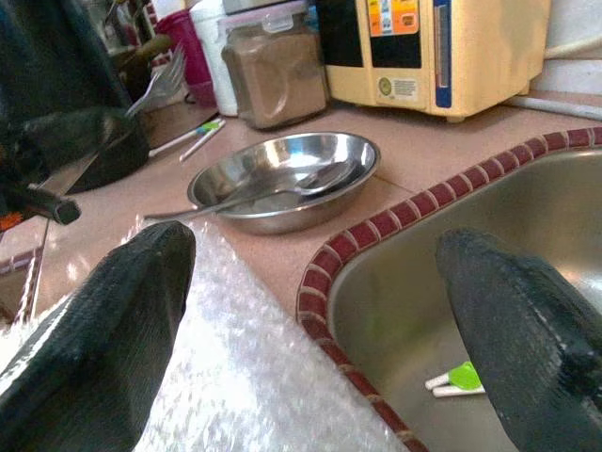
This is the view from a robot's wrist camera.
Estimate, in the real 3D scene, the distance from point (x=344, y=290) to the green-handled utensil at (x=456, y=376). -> 153 millimetres
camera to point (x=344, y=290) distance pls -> Close to 247 millimetres.
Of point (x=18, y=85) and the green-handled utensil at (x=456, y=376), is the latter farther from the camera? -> No.
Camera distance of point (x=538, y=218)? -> Estimated at 333 millimetres.
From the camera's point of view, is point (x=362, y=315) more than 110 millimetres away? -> Yes.
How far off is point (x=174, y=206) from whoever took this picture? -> Approximately 362 millimetres.
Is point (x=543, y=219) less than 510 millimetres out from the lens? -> Yes.
